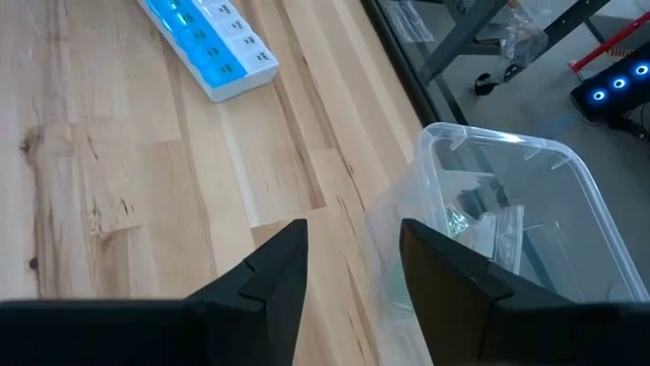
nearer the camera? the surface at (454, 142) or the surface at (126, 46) the surface at (454, 142)
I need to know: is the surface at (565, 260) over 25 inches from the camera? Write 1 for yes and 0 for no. 0
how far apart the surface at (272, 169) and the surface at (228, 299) roughly 12.2 inches
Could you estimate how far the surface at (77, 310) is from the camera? roughly 1.4 inches
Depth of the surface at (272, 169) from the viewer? roughly 14.3 inches
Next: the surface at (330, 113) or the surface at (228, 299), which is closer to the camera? the surface at (228, 299)
